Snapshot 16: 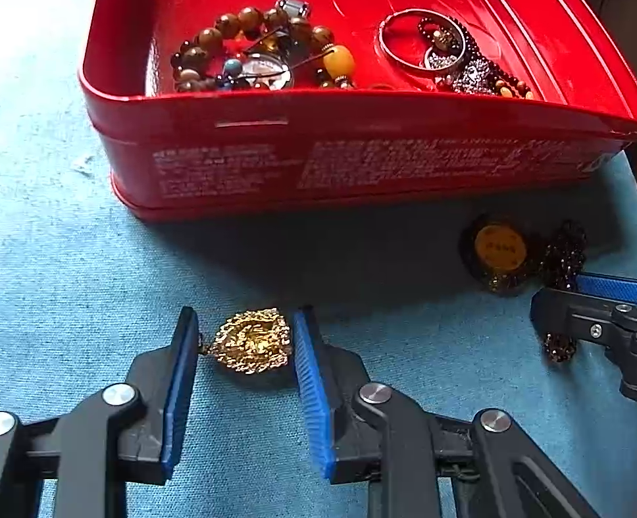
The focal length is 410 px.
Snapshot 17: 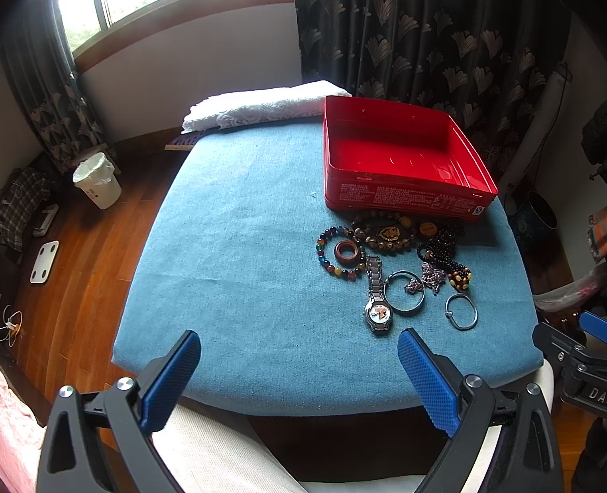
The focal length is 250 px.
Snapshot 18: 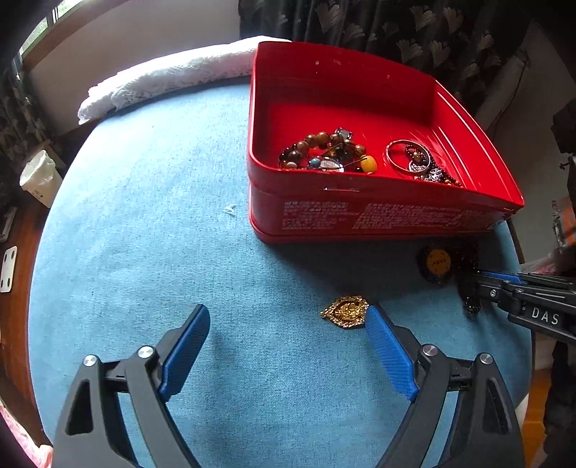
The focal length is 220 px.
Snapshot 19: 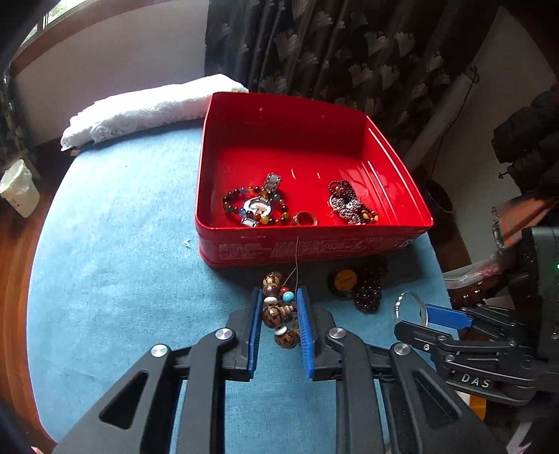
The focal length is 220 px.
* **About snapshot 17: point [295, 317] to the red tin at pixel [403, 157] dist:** 0.331 m
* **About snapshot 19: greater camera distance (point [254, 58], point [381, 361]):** point [254, 58]
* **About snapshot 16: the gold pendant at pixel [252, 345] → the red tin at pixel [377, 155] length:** 0.071 m
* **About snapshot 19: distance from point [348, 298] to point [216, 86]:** 0.386 m
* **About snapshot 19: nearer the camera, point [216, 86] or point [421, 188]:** point [216, 86]
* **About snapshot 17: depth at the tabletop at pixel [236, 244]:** 0.295 m
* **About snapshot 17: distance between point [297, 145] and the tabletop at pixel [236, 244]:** 0.217 m
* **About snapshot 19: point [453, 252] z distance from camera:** 0.945 m
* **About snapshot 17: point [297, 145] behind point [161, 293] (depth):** 0.143 m
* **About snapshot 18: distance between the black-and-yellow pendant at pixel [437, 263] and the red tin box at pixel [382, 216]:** 0.075 m
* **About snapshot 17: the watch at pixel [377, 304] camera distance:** 0.242 m
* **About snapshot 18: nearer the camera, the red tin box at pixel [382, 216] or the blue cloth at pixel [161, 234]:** the red tin box
